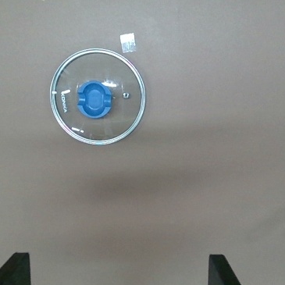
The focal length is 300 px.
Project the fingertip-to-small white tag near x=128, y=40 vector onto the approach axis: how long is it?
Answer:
378 millimeters.
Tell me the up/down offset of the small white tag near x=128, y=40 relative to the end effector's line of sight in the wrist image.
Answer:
211 millimeters up.
